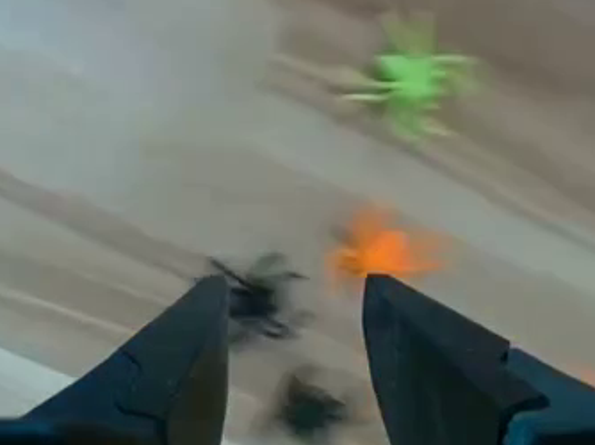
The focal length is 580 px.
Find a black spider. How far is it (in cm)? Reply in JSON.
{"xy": [257, 312], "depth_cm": 17.7}
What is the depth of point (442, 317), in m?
0.086
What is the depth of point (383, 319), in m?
0.093
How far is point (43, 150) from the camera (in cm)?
17.1
